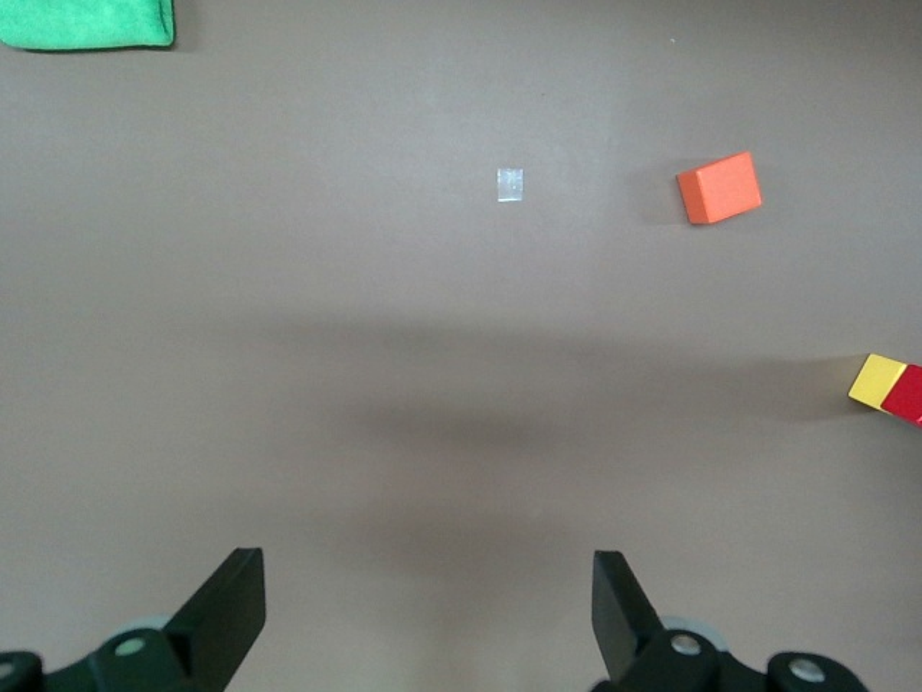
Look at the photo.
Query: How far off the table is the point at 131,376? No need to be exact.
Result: roughly 0mm
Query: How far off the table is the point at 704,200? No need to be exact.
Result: roughly 45mm
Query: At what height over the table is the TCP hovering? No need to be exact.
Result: roughly 416mm
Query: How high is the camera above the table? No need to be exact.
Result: roughly 562mm
